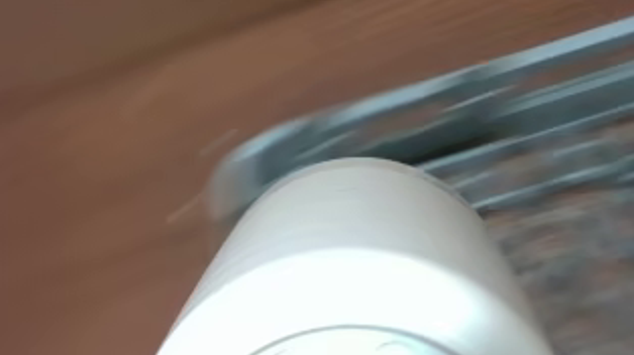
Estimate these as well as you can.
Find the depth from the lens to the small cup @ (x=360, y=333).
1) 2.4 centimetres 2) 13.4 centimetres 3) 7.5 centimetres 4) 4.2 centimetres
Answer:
3)
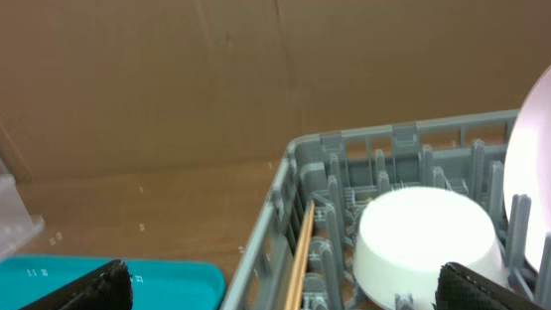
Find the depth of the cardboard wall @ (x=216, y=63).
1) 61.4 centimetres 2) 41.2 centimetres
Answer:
1)
